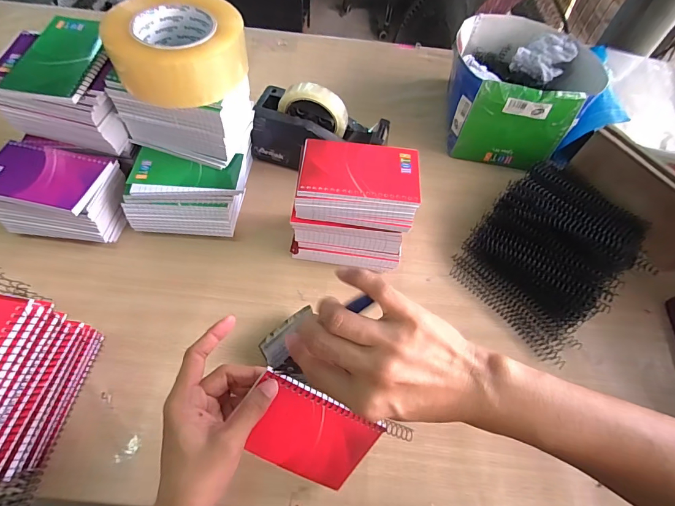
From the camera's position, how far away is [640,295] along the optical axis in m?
0.530

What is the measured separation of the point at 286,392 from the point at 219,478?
2.97 inches

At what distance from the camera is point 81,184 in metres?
0.428

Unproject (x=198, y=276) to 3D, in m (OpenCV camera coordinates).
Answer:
(-0.186, 0.030, 0.496)

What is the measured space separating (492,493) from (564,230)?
1.066 feet

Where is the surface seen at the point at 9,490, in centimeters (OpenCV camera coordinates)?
(-28.1, 20.2, 32.7)

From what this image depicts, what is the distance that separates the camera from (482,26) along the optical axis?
25.48 inches

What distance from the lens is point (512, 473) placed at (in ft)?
1.337

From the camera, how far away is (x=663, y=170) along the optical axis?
491mm

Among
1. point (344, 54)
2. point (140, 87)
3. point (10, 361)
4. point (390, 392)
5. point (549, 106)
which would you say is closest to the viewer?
point (390, 392)

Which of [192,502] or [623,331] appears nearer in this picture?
[192,502]

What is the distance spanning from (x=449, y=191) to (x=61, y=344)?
53.3 centimetres

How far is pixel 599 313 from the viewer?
0.467m

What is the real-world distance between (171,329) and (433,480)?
336 mm

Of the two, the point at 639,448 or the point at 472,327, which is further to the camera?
the point at 472,327

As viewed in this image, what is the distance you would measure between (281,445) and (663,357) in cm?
48.7

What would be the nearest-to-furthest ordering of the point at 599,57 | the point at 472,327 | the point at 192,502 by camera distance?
the point at 192,502, the point at 472,327, the point at 599,57

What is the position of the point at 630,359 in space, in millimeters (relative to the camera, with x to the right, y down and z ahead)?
(363, 130, 475)

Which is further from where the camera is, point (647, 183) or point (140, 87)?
point (647, 183)

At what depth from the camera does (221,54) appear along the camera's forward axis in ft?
1.155

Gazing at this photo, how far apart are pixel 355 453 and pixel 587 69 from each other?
670mm

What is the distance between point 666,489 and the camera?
0.757 feet

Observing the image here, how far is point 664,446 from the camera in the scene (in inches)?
9.21
